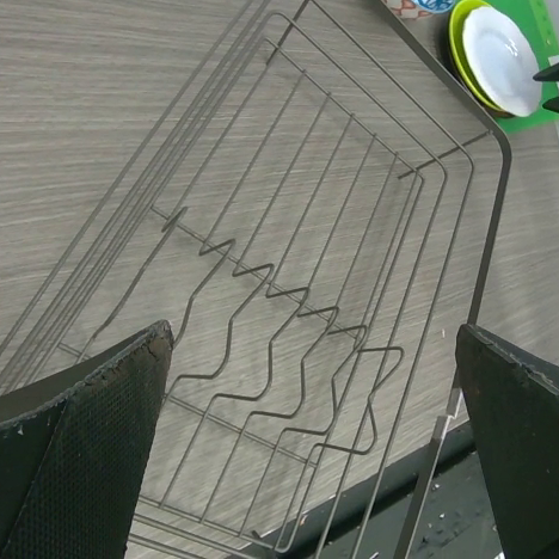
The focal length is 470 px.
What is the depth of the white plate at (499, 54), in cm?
59.5
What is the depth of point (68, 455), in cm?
8.6
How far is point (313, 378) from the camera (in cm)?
39.8
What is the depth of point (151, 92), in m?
0.36
